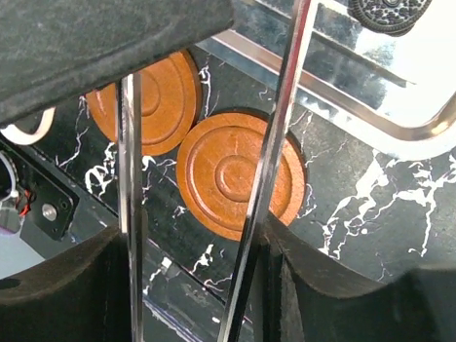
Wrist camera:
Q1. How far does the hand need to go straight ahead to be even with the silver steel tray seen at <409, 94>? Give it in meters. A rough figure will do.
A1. 0.11 m

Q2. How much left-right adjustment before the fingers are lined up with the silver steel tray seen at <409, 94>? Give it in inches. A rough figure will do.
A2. right: 5 in

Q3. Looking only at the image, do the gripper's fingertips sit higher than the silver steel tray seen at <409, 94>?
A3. no

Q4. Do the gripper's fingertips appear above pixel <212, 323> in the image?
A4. yes

